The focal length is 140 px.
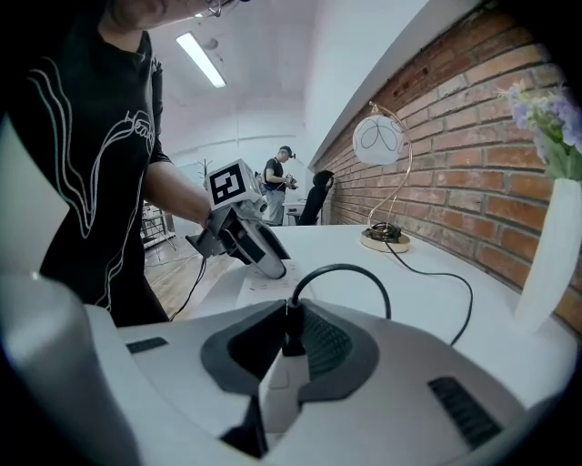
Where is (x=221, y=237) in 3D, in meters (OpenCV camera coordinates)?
(-0.110, 0.008, 0.198)

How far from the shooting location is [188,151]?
2552mm

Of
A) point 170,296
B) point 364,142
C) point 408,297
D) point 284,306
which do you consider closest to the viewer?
point 284,306

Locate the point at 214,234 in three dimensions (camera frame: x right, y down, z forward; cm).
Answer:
(-11.5, 0.4, 18.5)

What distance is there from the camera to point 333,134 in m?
1.07

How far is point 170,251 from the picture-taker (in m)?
2.14

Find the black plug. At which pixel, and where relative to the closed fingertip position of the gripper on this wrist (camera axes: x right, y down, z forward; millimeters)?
(291, 332), offset (6, 30, -8)

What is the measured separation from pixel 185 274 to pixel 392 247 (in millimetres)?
2103

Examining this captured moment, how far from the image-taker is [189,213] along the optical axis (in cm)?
22.5

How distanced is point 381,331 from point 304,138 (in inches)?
125.20

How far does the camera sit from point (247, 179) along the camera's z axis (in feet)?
0.60

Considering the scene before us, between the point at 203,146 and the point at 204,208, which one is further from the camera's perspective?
the point at 203,146

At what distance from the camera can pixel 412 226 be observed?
1.431 ft

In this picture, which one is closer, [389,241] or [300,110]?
[389,241]

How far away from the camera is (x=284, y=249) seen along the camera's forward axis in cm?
26.3

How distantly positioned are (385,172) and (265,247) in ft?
2.35

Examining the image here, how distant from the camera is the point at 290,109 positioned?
2.33m

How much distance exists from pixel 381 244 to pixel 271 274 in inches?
11.79
